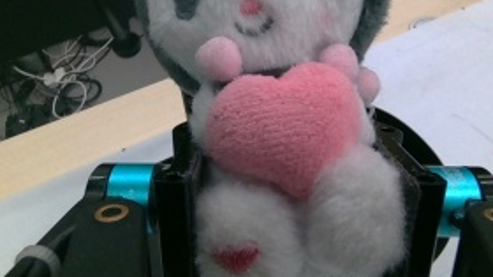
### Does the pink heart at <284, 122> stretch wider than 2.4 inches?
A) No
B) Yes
A)

